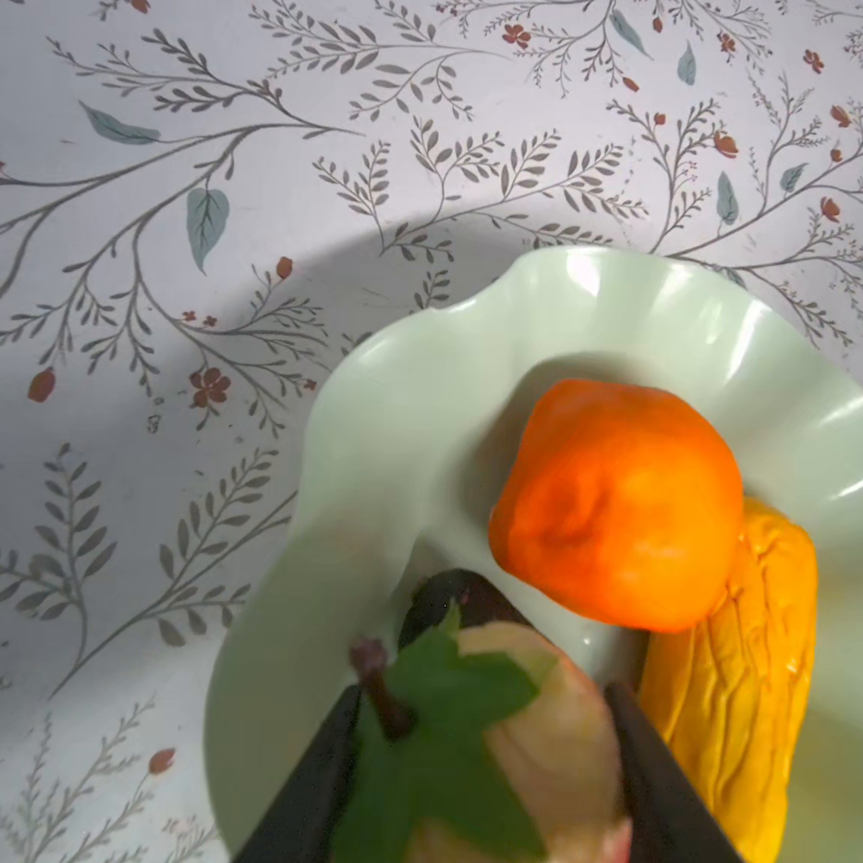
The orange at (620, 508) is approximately 66 millimeters in width.
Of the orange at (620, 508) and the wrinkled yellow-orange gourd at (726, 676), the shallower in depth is the orange.
